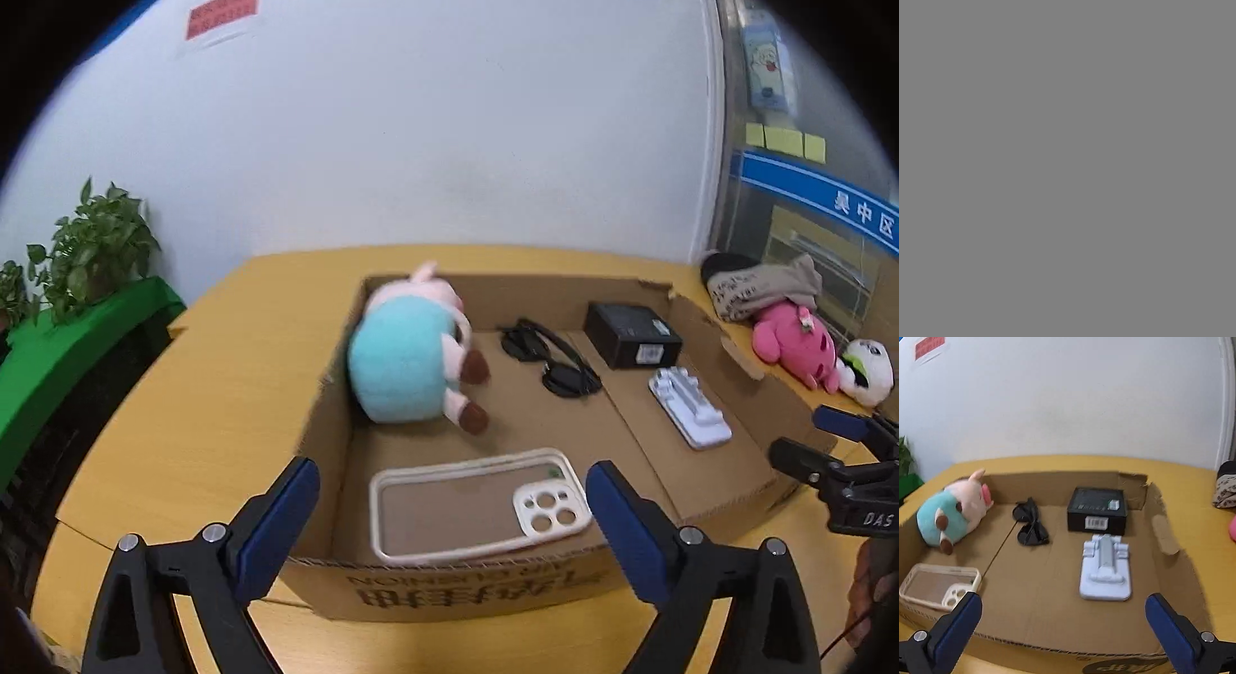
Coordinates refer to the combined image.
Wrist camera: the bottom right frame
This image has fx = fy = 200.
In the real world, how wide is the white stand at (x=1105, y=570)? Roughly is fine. 0.07 m.
